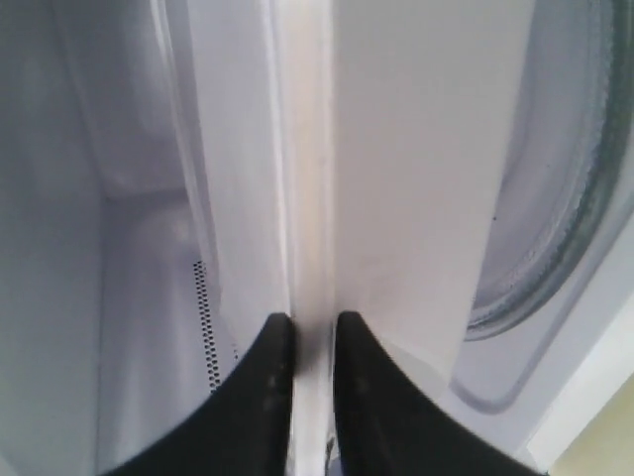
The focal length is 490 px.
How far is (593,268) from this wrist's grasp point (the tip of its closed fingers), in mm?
96

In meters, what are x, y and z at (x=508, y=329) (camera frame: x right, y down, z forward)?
(0.078, 0.045, 0.199)

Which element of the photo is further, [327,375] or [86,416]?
[86,416]

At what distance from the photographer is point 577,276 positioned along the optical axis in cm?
16.2

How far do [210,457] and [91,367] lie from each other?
0.25 m

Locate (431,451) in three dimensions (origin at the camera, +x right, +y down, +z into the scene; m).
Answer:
(0.015, 0.031, 0.064)

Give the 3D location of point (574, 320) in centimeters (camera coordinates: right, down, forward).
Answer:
(8.6, 3.4, 16.4)

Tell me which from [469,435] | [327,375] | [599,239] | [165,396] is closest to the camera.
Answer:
[469,435]

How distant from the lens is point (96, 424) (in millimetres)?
260

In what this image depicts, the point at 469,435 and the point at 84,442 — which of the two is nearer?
the point at 469,435

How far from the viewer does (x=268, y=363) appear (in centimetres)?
9.0

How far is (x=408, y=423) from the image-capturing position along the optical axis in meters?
0.07

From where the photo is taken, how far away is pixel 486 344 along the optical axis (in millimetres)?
216

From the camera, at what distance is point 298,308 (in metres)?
0.11

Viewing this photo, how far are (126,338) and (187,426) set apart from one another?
25.5 cm

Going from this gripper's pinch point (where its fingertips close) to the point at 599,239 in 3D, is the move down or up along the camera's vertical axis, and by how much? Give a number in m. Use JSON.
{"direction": "up", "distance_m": 0.025}

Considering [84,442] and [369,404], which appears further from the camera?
[84,442]

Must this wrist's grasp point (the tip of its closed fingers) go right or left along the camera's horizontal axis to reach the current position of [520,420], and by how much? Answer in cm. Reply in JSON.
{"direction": "right", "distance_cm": 8.2}

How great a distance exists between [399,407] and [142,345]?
260 mm

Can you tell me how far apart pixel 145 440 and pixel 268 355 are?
0.668 feet

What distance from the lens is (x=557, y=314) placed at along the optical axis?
172 millimetres

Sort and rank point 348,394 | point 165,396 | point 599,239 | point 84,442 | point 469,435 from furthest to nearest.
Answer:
1. point 165,396
2. point 84,442
3. point 599,239
4. point 348,394
5. point 469,435

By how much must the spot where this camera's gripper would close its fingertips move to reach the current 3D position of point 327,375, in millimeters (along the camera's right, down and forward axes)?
(4, 7, 2)

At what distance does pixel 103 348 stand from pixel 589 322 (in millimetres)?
256

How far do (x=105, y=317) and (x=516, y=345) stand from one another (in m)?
0.24

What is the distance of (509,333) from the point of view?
0.655 ft

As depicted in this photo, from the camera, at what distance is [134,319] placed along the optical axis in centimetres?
31.4
